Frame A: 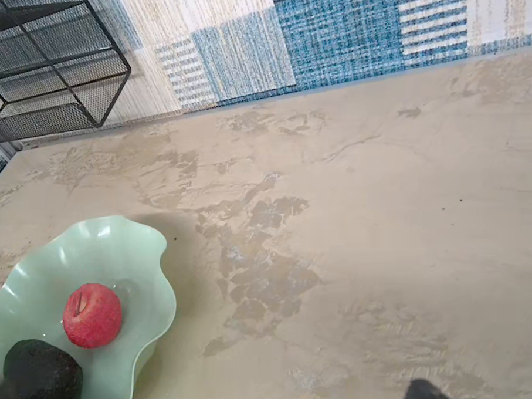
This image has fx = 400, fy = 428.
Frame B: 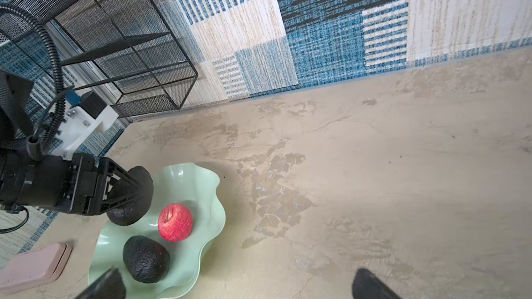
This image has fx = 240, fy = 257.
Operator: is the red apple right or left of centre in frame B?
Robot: left
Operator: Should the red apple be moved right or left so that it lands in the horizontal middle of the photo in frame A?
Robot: right
